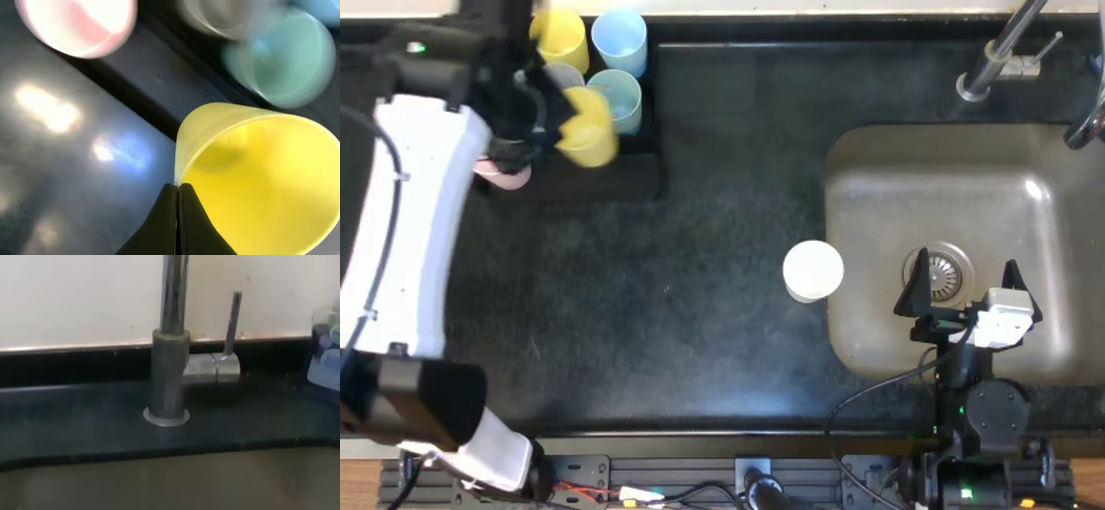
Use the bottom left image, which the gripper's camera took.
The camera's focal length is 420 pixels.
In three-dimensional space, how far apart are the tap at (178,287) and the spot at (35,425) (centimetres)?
~18.6 centimetres
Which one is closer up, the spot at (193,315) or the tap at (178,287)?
the tap at (178,287)
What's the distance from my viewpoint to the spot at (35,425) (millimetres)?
~389 millimetres
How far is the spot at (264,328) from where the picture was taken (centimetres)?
~51.1 centimetres
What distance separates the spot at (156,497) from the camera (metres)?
~0.388 metres
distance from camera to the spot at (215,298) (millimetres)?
~478 millimetres
